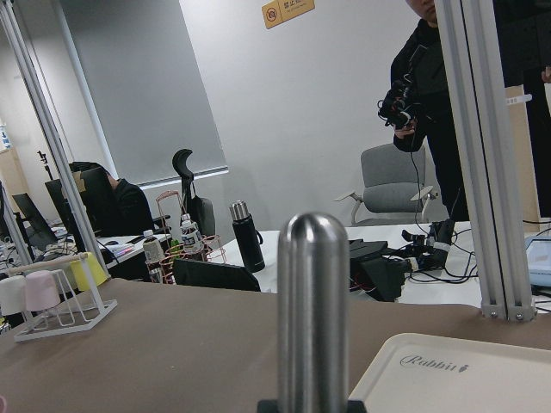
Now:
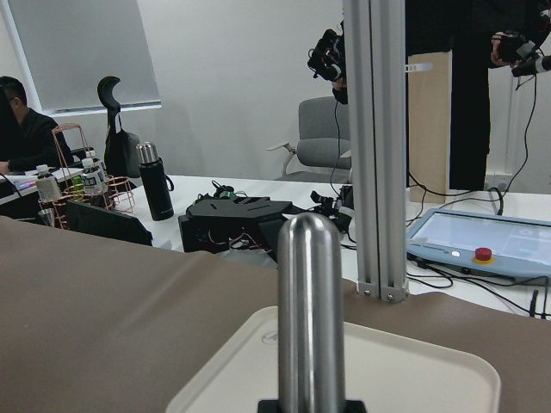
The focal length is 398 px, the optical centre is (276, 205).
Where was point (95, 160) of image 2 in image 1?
[191, 222]
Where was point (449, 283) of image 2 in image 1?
out of view
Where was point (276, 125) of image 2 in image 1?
[339, 176]
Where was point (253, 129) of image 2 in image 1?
[317, 183]
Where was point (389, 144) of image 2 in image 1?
[502, 169]
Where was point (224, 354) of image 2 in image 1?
[368, 378]
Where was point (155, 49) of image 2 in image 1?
[220, 121]
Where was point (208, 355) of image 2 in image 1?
[351, 380]
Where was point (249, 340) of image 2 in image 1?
[387, 364]
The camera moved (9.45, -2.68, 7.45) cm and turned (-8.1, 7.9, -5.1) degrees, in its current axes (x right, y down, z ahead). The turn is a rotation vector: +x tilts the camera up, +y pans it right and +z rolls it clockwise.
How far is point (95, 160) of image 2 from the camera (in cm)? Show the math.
In image 1: (191, 222)
Lens distortion: small
Without the rotation = (191, 222) rotated by (8.1, -7.9, 5.1) degrees = (132, 155)
Parallax in x = 132 - 95 = 37 px
Pixels from centre = 132 - 276 = -144 px
Depth = (focal length * move right - pixels from centre * move ahead) / parallax = (398 * 9.45 - (-144) * 7.45) / 37 = (3761.1 - (-1072.8)) / 37 = 4833.9 / 37 = 130.6 cm
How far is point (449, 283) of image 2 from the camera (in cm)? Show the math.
In image 1: out of view, so can't triangulate
Estimated depth: about 75.1 cm
